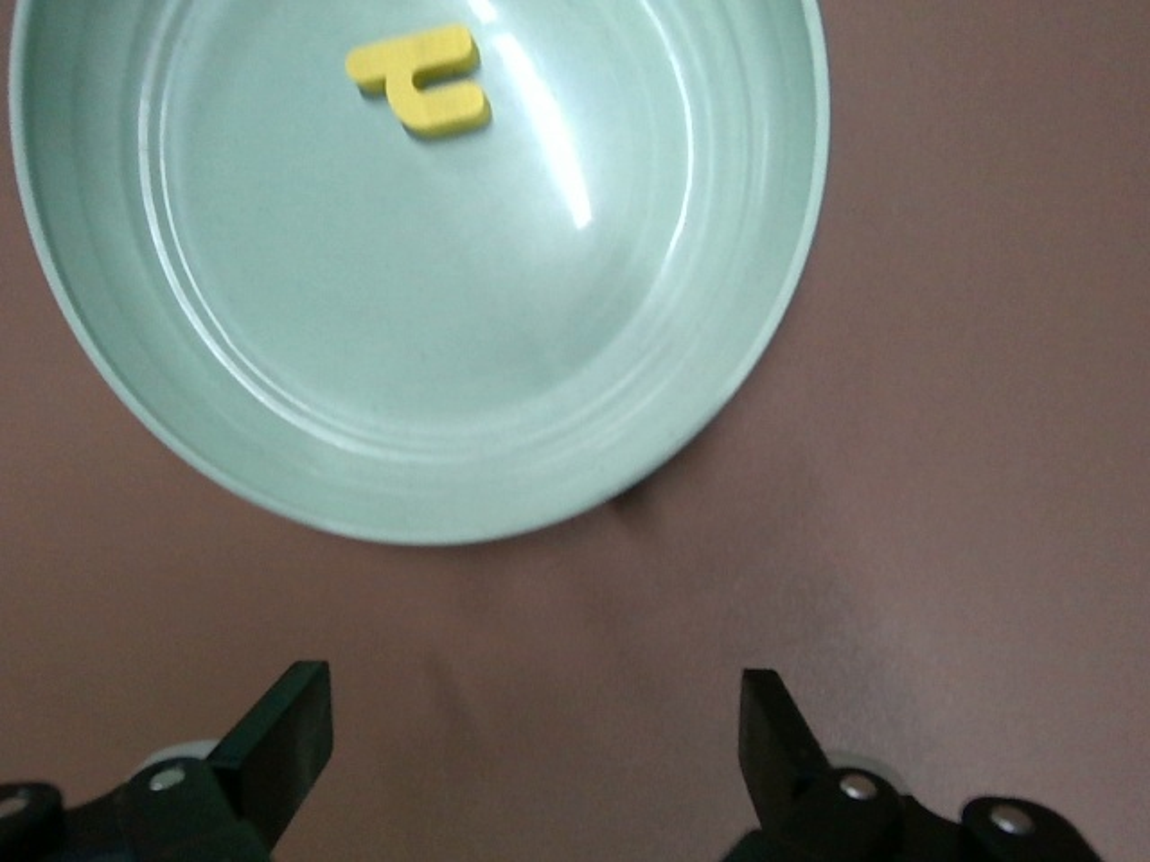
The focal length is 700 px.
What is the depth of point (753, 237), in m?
0.173
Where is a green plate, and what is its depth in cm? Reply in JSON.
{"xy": [401, 336], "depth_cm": 19.3}
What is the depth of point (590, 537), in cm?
20.5
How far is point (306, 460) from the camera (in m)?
0.190
